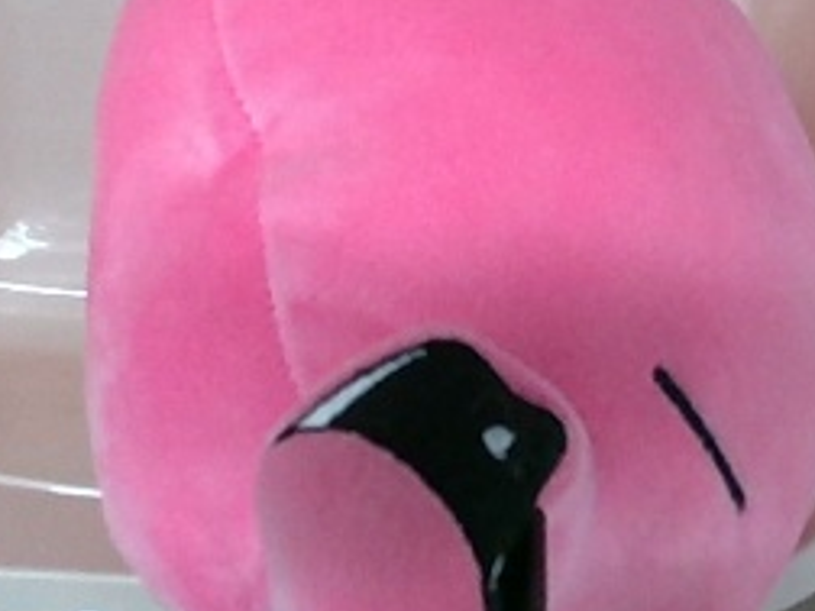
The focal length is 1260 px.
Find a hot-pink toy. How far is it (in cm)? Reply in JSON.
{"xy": [464, 211], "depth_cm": 17.8}
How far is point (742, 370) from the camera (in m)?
0.184
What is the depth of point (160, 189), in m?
0.188
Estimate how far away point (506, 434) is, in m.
0.143
